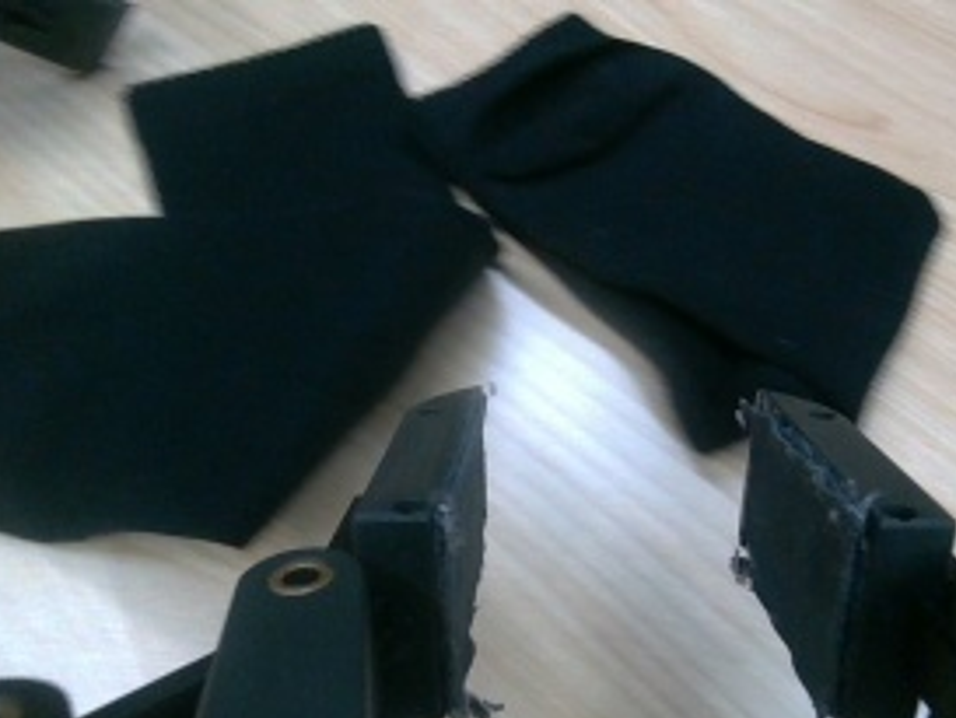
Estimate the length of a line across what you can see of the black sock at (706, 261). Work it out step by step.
Physical size ≈ 13.4 cm
Endpoints: (422, 103), (880, 359)
Size in pixels = √((880 − 422)² + (359 − 103)²) = 525 px
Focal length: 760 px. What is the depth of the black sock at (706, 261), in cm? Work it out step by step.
Depth = focal length × physical size / size in pixels = 760 × 13.4 / 525 = 19.4 cm
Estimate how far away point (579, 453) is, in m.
0.17
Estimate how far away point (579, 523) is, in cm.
16.5
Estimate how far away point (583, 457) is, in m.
0.17
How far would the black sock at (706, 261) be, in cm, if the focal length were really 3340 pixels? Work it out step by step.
Depth = focal length × physical size / size in pixels = 3340 × 13.4 / 525 = 85.2 cm
